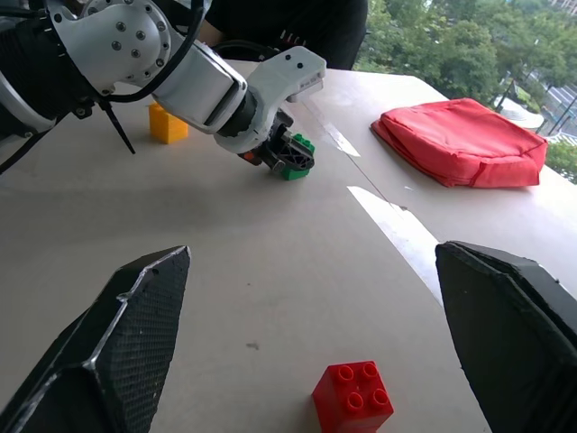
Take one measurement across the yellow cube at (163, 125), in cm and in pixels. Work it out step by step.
Actual span ≈ 4.3 cm
Edge pixels: (148, 115), (181, 137)
Span in pixels = √((181 − 148)² + (137 − 115)²) = 40 px
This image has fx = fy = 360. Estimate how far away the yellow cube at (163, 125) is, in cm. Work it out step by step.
Depth = focal length × actual span ÷ span in pixels = 360 × 4.3 ÷ 40 = 38.7 cm
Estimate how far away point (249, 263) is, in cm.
30.4
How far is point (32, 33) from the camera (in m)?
0.226
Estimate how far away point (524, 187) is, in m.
0.526
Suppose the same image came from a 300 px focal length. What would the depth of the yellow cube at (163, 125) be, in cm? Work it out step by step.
Depth = focal length × actual span ÷ span in pixels = 300 × 4.3 ÷ 40 = 32.2 cm
